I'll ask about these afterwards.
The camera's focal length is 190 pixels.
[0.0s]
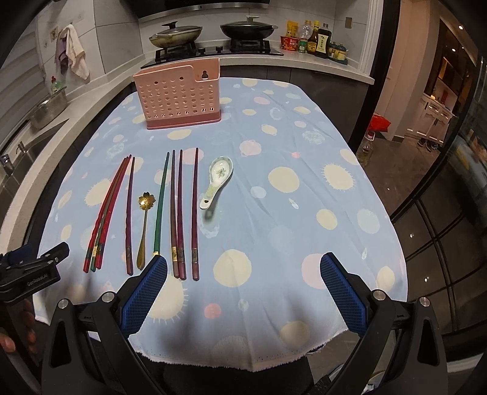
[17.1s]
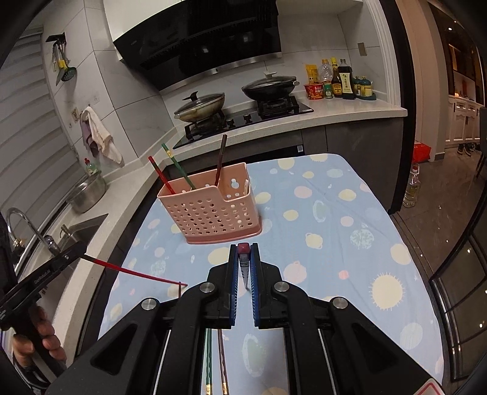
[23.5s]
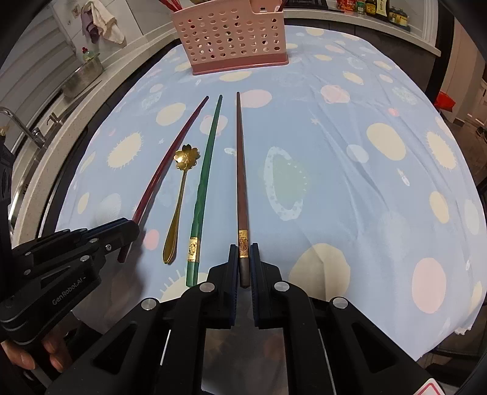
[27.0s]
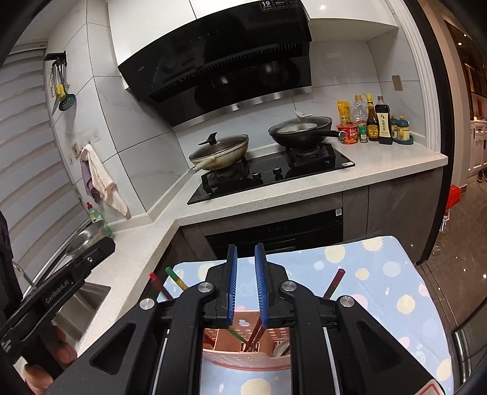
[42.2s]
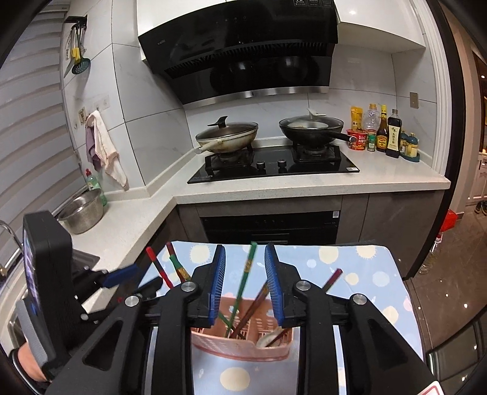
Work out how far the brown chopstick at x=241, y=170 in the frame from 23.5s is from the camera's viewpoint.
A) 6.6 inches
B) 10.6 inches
A
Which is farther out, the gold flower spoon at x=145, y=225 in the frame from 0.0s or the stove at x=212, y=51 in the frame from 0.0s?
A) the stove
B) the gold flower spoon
A
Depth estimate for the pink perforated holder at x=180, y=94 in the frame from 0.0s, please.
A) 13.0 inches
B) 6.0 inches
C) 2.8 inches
A
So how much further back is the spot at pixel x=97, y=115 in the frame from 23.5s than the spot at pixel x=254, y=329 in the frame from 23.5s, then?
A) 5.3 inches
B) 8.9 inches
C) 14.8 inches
B
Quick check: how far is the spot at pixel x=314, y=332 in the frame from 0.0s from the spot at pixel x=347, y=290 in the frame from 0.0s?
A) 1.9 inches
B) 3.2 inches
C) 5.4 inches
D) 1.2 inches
C
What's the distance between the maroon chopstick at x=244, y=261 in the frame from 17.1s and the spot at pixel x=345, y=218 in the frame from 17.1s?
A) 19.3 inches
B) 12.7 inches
B
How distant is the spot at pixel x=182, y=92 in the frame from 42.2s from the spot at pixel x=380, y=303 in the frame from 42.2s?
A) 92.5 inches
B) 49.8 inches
B
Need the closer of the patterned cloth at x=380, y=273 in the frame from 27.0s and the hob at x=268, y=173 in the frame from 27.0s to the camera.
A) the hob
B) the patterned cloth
B
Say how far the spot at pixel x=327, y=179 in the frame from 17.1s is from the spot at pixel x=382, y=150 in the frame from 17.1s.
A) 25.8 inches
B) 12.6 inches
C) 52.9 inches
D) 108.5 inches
A
